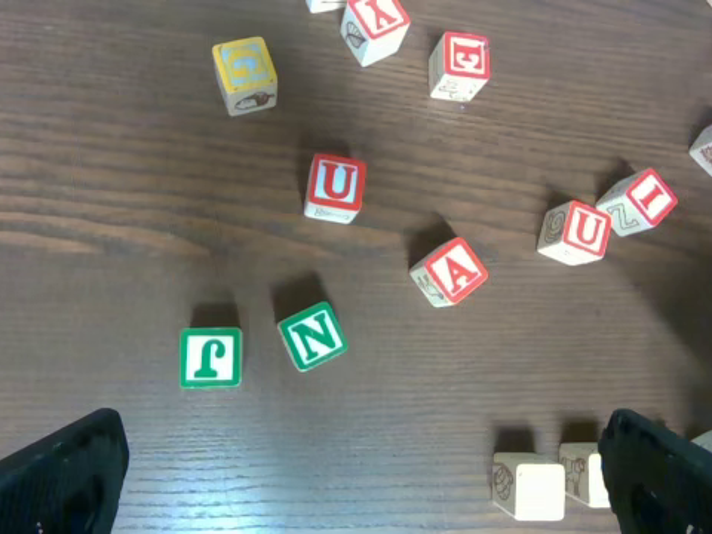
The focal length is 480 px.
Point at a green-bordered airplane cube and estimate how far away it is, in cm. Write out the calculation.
Pixel: (212, 347)
Opposite edges: (180, 358), (241, 358)
Span in the image = 241 - 180 = 61 px
Real span ≈ 3.1 cm
Depth = focal length × real span / span in the image = 480 × 3.1 / 61 = 24.4 cm
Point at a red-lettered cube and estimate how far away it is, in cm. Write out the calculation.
Pixel: (574, 230)
Opposite edges: (544, 223), (607, 244)
Span in the image = √((607 - 544)² + (244 - 223)²) = 66 px
Real span ≈ 4.1 cm
Depth = focal length × real span / span in the image = 480 × 4.1 / 66 = 29.8 cm
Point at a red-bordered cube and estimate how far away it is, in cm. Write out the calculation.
Pixel: (337, 172)
Opposite edges: (309, 184), (362, 193)
Span in the image = √((362 - 309)² + (193 - 184)²) = 54 px
Real span ≈ 3.0 cm
Depth = focal length × real span / span in the image = 480 × 3.0 / 54 = 26.7 cm
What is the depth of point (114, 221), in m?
0.279
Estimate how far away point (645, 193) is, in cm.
31.1
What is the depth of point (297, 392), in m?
0.284
